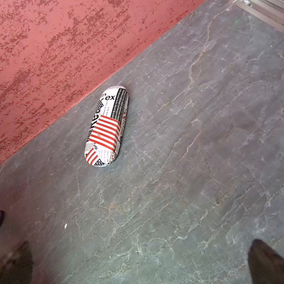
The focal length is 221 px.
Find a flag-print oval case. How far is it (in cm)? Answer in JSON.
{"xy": [107, 125], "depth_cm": 39.7}
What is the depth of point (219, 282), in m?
0.227
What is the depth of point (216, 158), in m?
0.293
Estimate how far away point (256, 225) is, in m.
0.233
